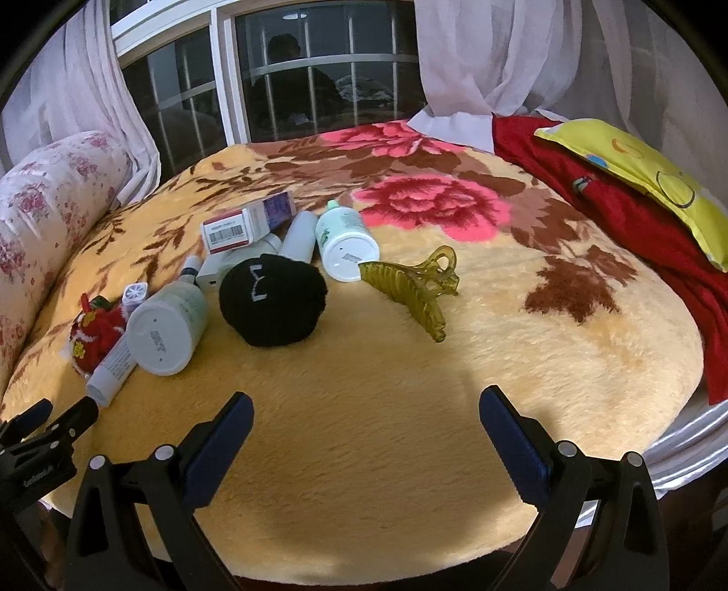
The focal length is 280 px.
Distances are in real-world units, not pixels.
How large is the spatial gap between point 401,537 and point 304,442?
2.42 inches

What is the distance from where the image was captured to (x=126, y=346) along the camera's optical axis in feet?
0.494

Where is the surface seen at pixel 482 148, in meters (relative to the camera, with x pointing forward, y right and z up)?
(0.442, 0.226, 0.326)

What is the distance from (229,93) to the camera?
40.8cm

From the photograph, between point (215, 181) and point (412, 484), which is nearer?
point (412, 484)

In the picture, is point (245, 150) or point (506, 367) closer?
point (506, 367)

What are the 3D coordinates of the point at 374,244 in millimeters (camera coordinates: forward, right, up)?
(216, 6, 55)

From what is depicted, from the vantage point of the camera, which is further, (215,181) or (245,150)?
(245,150)

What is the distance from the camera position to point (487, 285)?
7.83 inches

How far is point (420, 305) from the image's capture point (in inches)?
6.63

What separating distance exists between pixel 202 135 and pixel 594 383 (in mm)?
901

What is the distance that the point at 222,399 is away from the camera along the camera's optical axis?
0.133m

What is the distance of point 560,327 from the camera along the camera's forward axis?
0.501ft

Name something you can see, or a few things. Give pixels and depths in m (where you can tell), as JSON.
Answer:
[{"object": "black ball", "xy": [273, 300], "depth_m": 0.143}, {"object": "barred window", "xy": [282, 77]}, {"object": "carton", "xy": [248, 223], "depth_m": 0.197}, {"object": "yellow pillow", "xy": [646, 173]}, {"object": "red cloth", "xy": [614, 218]}]

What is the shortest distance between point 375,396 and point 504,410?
0.065 m

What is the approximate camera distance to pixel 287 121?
590 millimetres

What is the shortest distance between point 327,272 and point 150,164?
63.5cm

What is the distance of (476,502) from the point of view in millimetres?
95
